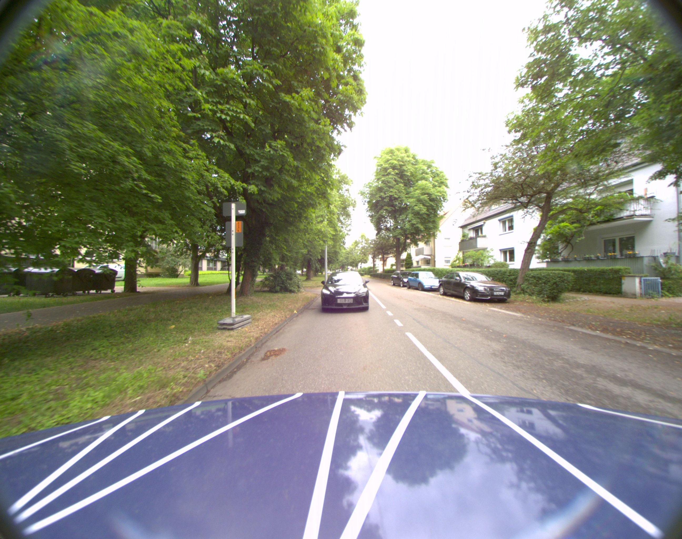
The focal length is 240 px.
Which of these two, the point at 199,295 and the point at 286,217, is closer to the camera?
the point at 286,217

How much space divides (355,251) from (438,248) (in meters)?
42.0

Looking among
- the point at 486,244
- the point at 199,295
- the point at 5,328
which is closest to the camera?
the point at 5,328

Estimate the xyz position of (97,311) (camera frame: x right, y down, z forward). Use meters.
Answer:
(-8.65, 1.38, 8.47)

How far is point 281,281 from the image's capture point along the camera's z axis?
14918mm

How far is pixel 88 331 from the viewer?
19.0 ft

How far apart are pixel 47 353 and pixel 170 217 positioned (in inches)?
126

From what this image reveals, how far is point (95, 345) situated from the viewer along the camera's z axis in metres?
4.73

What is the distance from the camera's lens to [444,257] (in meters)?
36.1

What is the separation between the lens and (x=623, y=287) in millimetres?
11191

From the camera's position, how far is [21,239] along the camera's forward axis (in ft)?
10.9

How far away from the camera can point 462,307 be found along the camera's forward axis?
1036 cm

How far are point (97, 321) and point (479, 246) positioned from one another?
2748 cm

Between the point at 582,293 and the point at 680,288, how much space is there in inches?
124

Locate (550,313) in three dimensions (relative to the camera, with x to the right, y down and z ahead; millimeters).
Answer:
(7690, 1528, 8849)

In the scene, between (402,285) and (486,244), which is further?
(486,244)

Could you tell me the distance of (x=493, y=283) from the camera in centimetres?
1180

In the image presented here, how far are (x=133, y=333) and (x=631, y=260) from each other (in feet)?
66.2

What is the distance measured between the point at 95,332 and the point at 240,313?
347 centimetres

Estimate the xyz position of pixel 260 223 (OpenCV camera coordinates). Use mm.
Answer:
(-3388, -2032, 9941)

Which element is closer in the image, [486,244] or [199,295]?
[199,295]

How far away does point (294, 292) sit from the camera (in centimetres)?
1471

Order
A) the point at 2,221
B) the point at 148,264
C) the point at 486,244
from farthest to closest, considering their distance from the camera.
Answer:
1. the point at 486,244
2. the point at 148,264
3. the point at 2,221
